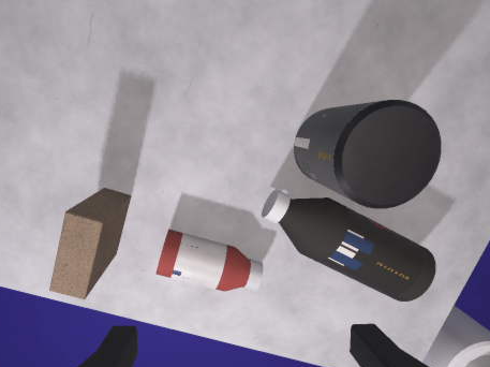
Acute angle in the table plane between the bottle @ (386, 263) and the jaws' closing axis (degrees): 27
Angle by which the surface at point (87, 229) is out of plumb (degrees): 90
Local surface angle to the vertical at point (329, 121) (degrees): 0
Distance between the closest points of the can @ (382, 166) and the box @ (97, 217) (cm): 17
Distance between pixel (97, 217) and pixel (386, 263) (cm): 25
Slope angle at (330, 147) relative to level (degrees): 89
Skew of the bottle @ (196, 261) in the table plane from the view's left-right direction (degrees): 18
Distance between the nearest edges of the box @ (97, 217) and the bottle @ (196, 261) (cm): 5
